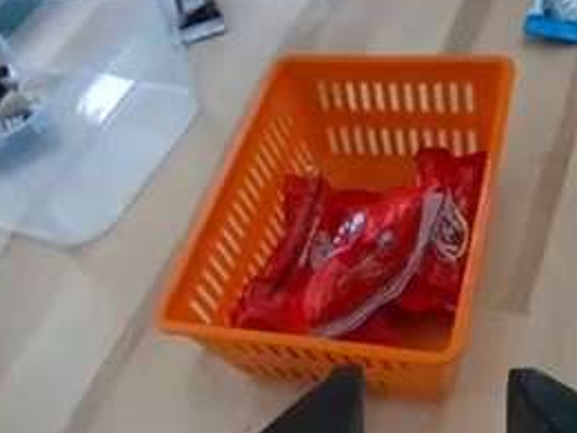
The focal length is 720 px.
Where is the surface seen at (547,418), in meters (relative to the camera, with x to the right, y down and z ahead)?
(0.031, 0.024, 0.082)

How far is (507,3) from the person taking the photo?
16.81 inches

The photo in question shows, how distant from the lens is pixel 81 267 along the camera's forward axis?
375 mm

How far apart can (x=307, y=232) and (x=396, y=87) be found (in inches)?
3.15

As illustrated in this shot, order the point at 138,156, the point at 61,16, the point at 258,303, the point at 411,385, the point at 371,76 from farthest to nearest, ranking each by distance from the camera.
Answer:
the point at 61,16, the point at 138,156, the point at 371,76, the point at 258,303, the point at 411,385

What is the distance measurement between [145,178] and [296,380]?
0.520ft

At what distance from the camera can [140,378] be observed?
0.319 meters

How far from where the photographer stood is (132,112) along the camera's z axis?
385 millimetres

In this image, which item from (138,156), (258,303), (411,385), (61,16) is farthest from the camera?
(61,16)

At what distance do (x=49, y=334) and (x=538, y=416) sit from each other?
0.304 meters

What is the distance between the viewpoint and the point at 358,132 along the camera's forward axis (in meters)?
0.357

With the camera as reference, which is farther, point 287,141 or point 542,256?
point 287,141

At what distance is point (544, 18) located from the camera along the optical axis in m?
0.393

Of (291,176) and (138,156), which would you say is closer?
(291,176)

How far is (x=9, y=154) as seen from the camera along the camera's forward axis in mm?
332

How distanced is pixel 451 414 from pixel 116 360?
0.153 m

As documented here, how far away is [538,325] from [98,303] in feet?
0.673

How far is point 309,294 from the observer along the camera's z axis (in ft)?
0.885

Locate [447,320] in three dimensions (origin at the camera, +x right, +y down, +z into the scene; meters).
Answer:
(0.065, 0.043, 0.289)

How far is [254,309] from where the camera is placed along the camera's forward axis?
29.6 centimetres

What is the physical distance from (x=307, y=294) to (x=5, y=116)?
27.6 cm

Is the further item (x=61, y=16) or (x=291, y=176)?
(x=61, y=16)

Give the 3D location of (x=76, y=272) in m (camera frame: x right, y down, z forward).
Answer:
(-0.105, 0.028, 0.373)
